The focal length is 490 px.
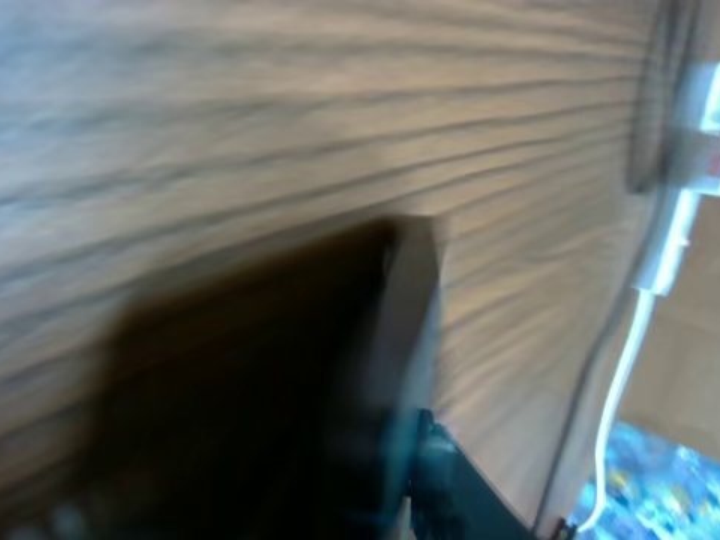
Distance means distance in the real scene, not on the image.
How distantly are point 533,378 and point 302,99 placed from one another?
21.7cm

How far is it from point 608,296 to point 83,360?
38.7cm

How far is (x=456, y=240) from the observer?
0.450ft

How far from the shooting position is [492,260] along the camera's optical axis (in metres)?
0.16

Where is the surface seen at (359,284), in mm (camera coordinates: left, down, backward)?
(0, 3, -106)

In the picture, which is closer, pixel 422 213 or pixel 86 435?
pixel 86 435

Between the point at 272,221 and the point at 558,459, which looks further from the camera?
the point at 558,459

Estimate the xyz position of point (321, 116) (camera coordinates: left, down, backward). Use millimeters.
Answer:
(7, -26, -84)

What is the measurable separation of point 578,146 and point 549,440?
8.84 inches

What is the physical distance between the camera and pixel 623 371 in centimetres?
53.0

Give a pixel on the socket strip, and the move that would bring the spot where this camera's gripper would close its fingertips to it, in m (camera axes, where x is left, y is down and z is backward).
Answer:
[713,135], offset (-0.291, -0.145, -0.298)

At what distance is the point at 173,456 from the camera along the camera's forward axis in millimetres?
78

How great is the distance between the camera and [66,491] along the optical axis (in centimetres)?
6.6

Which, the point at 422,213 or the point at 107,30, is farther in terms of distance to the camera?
the point at 422,213

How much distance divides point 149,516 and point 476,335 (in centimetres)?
11.9

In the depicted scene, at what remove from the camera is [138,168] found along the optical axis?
6.2 cm

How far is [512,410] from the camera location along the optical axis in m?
0.24

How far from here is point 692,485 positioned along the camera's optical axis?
844mm
